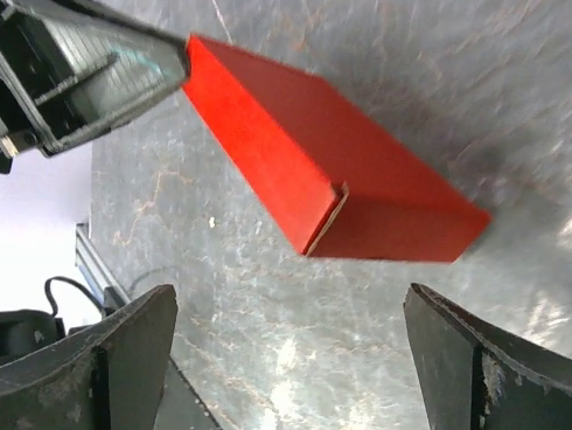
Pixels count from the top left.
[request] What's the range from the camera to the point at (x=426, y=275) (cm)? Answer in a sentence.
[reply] The point at (x=426, y=275) appears at a camera distance of 20.1 centimetres.
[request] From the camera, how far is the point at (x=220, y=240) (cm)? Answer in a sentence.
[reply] In this image, the depth of the point at (x=220, y=240) is roughly 35.9 centimetres.
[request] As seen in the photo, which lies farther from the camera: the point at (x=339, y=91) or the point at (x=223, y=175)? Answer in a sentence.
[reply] Of the point at (x=339, y=91) and the point at (x=223, y=175), the camera is farther from the point at (x=223, y=175).
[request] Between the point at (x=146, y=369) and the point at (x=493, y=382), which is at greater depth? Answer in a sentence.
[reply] Ranking the point at (x=146, y=369) and the point at (x=493, y=382) by depth, the farther comes out as the point at (x=146, y=369).
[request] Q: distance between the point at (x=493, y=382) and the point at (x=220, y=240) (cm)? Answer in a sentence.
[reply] The distance of the point at (x=493, y=382) from the point at (x=220, y=240) is about 29.0 centimetres.
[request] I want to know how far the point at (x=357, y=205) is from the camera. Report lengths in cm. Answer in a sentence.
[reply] In this image, the depth of the point at (x=357, y=205) is roughly 13.3 centimetres.
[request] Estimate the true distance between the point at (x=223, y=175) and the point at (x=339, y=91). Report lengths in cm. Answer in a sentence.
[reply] Taking depth into account, the point at (x=223, y=175) and the point at (x=339, y=91) are 13.6 centimetres apart.
